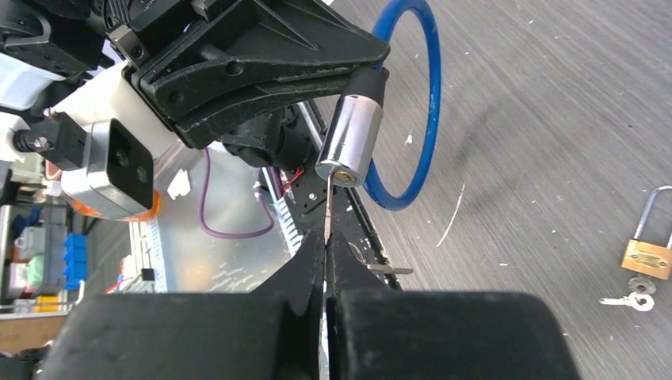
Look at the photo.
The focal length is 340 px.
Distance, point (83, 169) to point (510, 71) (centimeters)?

approx. 41.7 centimeters

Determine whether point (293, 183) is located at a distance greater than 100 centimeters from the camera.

no

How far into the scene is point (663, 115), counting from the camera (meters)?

approx. 0.303 meters

